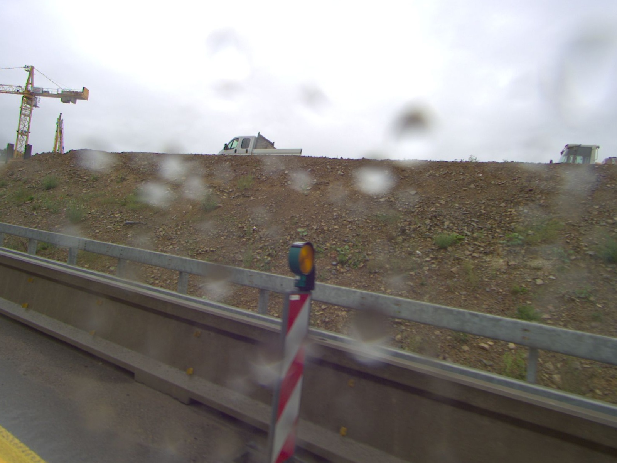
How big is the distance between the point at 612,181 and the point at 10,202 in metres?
22.5

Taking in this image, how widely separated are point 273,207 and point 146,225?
13.9 feet

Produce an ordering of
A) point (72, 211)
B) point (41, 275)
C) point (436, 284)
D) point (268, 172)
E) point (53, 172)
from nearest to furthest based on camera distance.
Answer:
point (41, 275), point (436, 284), point (72, 211), point (268, 172), point (53, 172)

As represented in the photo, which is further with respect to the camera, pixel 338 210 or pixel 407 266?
pixel 338 210

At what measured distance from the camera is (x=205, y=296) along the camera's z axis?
26.3 feet

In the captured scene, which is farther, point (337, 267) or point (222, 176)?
point (222, 176)

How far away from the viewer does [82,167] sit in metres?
19.9

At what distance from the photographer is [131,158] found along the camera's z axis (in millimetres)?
20495

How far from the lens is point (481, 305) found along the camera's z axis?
7059 mm

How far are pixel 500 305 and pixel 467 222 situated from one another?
3.59 meters

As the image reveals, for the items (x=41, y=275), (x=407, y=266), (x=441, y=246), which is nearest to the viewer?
(x=41, y=275)

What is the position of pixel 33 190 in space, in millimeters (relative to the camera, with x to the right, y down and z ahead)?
(-13139, -1874, 17677)

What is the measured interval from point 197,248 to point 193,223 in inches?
81.8

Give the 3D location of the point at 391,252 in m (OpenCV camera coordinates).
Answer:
(1.99, 0.50, 9.28)

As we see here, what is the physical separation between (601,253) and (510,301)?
2.66 m

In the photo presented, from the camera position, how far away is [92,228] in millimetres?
12506

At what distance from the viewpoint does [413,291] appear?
766 centimetres

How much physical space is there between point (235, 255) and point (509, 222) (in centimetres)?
703

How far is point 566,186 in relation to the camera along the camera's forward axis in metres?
10.7

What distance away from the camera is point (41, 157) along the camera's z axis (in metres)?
23.9

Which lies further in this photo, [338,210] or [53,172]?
[53,172]

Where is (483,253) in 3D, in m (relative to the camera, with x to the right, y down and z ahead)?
(3.97, 0.48, 8.82)

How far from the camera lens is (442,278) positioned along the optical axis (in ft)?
26.3
